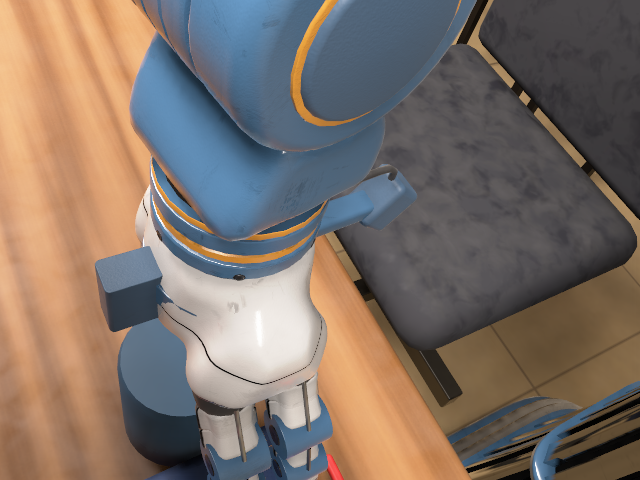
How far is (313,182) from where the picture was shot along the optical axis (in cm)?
16.7

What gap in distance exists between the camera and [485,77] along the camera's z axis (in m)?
1.184

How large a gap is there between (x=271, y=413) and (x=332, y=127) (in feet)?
0.527

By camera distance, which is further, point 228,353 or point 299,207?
point 228,353

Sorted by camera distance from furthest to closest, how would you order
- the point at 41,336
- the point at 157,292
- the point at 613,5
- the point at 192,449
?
the point at 613,5, the point at 41,336, the point at 192,449, the point at 157,292

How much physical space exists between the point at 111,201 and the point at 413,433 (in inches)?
13.20

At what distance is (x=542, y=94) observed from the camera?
1.124 meters

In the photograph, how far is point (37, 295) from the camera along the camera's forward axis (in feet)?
1.617

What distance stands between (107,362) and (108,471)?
0.271 ft

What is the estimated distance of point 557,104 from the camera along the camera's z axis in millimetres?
1102

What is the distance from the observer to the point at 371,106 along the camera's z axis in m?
0.141

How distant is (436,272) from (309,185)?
0.743 m

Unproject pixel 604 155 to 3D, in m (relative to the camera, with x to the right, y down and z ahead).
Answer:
(0.488, -0.145, 1.047)

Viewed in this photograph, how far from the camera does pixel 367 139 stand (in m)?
0.168

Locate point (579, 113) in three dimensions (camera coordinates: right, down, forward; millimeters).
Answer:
(454, -221, 1067)

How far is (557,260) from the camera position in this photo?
3.136 feet

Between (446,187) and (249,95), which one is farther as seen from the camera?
(446,187)

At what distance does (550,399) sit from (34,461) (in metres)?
1.028

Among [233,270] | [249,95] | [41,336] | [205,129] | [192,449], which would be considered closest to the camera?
[249,95]

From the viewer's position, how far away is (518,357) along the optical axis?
4.777ft

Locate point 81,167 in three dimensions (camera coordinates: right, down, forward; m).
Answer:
(-0.224, -0.068, 0.574)

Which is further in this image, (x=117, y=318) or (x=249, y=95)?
(x=117, y=318)

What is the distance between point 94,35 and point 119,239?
0.910ft
